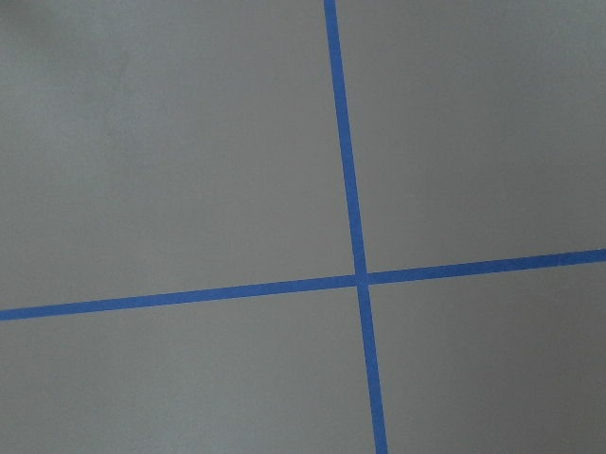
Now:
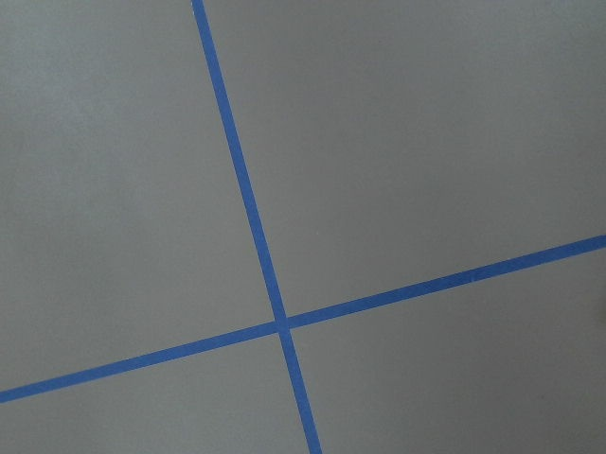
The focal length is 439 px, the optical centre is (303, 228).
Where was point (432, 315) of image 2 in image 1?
[512, 292]
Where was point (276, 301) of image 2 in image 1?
[359, 255]
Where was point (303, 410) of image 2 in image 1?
[369, 364]
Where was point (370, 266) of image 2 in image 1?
[459, 235]
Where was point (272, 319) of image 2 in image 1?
[352, 272]
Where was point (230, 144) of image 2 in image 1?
[337, 94]
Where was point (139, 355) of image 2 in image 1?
[216, 287]
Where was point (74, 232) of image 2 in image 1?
[168, 159]
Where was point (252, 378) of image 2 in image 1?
[324, 326]
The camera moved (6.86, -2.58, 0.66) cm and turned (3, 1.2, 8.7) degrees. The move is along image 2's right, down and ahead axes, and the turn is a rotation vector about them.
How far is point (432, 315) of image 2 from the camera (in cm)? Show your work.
Same point in image 1: (512, 292)
Lens distortion: small
Without the rotation = (512, 292) rotated by (-3, -1.2, -8.7) degrees = (511, 283)
Shift in x = 511 - 432 = 79 px
Pixels from centre = 511 - 303 = 208 px
Depth = (focal length × move right - pixels from centre × move ahead) / shift = (439 × 6.86 - 208 × 0.66) / 79 = (3011.54 - 137.28) / 79 = 2874.26 / 79 = 36.4 cm
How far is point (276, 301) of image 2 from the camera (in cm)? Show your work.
Same point in image 1: (359, 255)
Lens distortion: small
Without the rotation = (359, 255) rotated by (-3, -1.2, -8.7) degrees = (355, 270)
Shift in x = 355 - 276 = 79 px
Pixels from centre = 355 - 303 = 52 px
Depth = (focal length × move right - pixels from centre × move ahead) / shift = (439 × 6.86 - 52 × 0.66) / 79 = (3011.54 - 34.32) / 79 = 2977.22 / 79 = 37.7 cm
